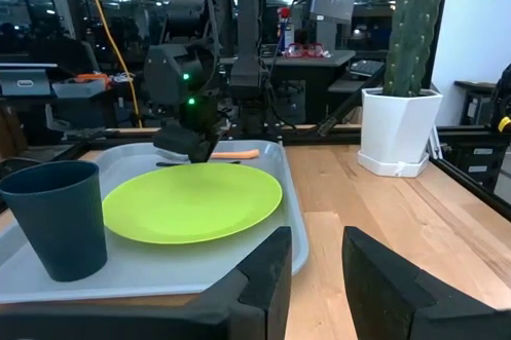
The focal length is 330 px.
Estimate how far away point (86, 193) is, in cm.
31.4
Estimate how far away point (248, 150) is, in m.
0.686
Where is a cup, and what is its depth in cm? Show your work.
Pixel: (60, 233)
Edge pixels: (47, 163), (58, 281)
Size in the image = √((58 - 47)² + (281 - 163)²) = 119 px
Physical size ≈ 11.9 cm
Distance = focal length · physical size / size in the image = 330 · 11.9 / 119 = 33.0 cm
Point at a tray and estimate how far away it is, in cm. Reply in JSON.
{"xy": [0, 276], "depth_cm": 33.9}
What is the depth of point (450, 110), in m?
2.471
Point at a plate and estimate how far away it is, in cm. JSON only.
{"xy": [190, 202], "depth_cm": 48.6}
